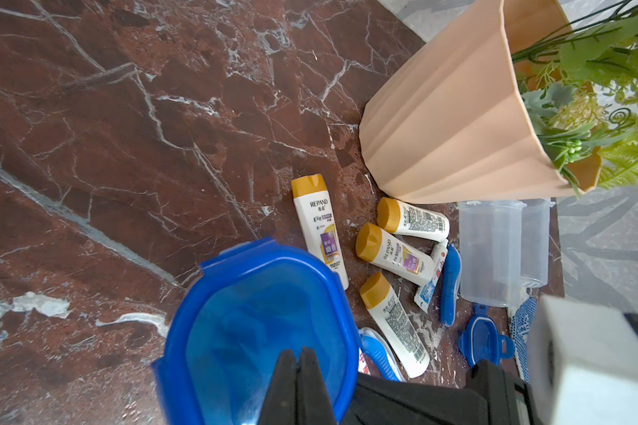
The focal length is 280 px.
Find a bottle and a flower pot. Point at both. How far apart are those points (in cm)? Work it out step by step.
Bottle: at (311, 194), depth ~ 29.1 cm
Flower pot: at (449, 140), depth ~ 25.3 cm
Gap across the image ~ 13.1 cm
Depth gap = 29.1 - 25.3 = 3.8 cm
Straight-line distance = sqrt(gap across the image**2 + depth gap**2) = sqrt(13.1**2 + 3.8**2) = 13.6 cm
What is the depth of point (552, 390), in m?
0.09
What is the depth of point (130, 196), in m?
0.23
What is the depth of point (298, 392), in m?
0.07
